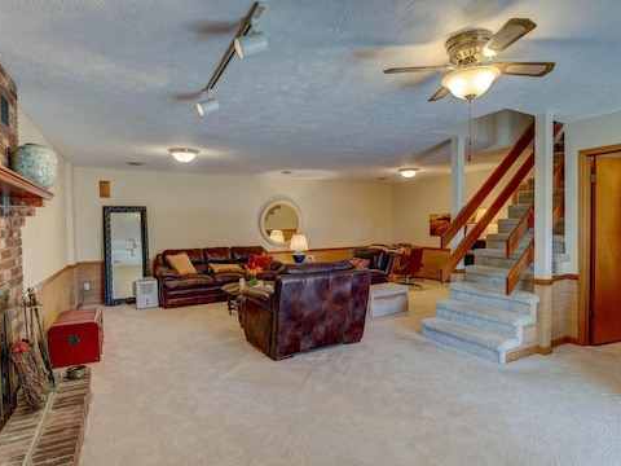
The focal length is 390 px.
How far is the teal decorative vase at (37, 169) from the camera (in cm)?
229.9
